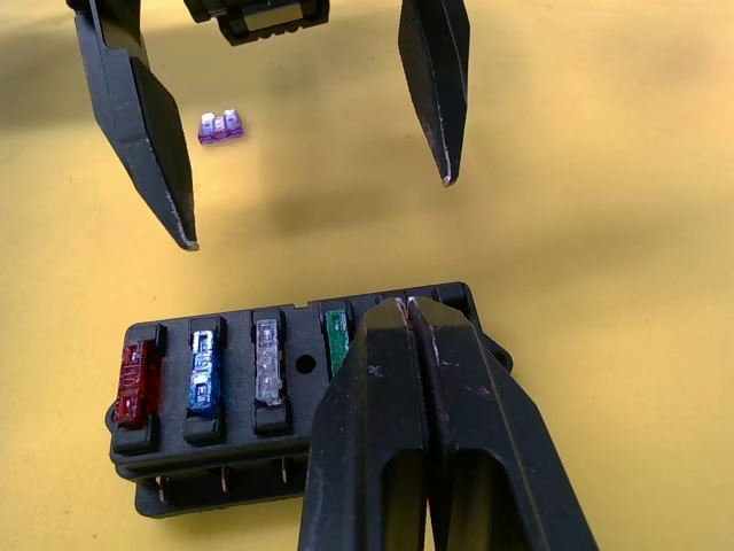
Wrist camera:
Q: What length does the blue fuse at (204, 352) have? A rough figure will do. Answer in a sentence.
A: The longest visible dimension of the blue fuse at (204, 352) is 20 millimeters.
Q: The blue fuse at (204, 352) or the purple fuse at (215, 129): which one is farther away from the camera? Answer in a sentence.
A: Between the blue fuse at (204, 352) and the purple fuse at (215, 129), the greater distance from the camera belongs to the purple fuse.
